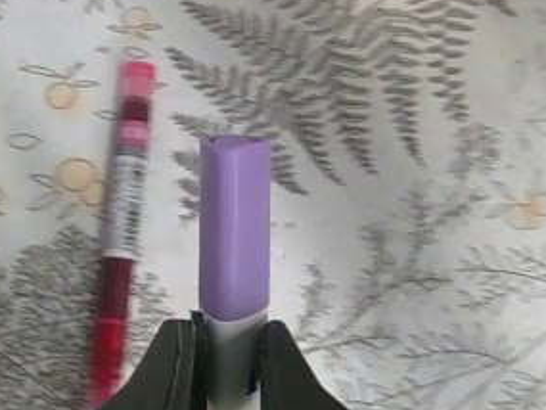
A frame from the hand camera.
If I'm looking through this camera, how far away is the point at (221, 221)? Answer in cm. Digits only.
13.7
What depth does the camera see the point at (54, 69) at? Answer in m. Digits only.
0.244
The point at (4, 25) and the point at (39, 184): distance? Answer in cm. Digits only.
4.8
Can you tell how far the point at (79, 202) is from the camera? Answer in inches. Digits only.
9.5
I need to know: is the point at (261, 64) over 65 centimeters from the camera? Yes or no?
No.
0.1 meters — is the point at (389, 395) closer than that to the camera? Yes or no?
No.
